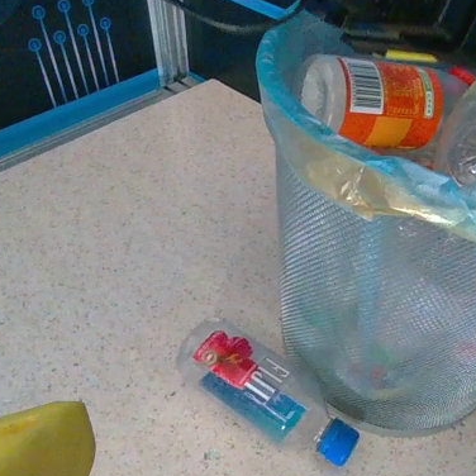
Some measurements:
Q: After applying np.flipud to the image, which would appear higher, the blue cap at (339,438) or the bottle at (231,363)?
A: the blue cap
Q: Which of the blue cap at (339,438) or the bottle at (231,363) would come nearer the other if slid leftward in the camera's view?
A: the blue cap
